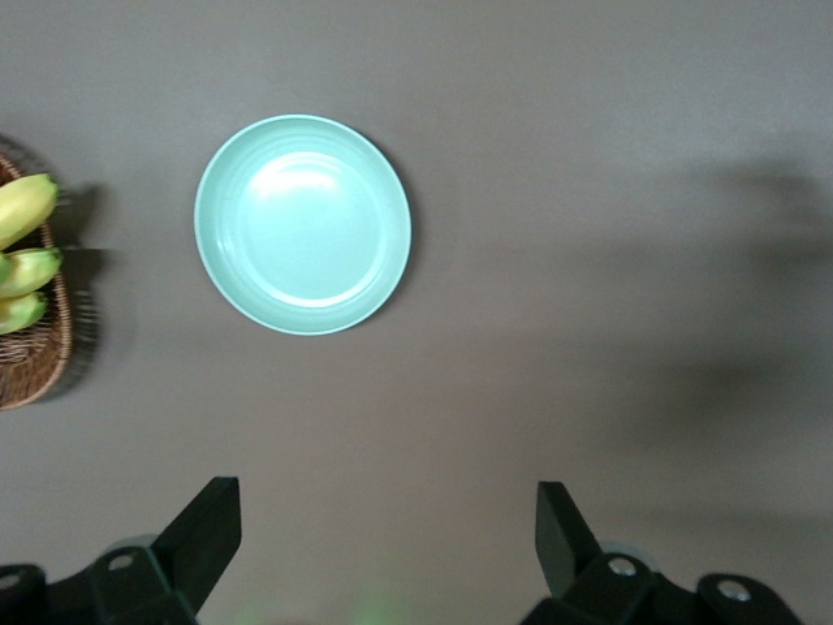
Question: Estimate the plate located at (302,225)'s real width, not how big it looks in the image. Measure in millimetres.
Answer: 199

